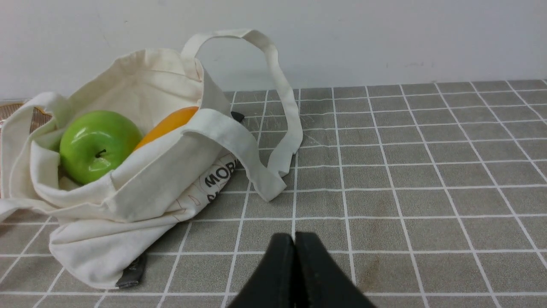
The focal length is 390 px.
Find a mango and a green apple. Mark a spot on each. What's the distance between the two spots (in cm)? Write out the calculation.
Mango: pixel (169, 124), depth ≈ 37.7 cm
Green apple: pixel (97, 146), depth ≈ 37.5 cm
Offset in the image plane ≈ 7.1 cm
Depth offset = 37.7 - 37.5 = 0.2 cm
Distance = sqrt(offset in the image plane^2 + depth offset^2) = sqrt(7.1^2 + 0.2^2) = 7.1 cm
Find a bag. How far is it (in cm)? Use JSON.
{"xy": [140, 188], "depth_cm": 32.0}
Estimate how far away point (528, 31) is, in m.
0.51
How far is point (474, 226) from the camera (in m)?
0.33
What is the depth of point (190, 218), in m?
0.37
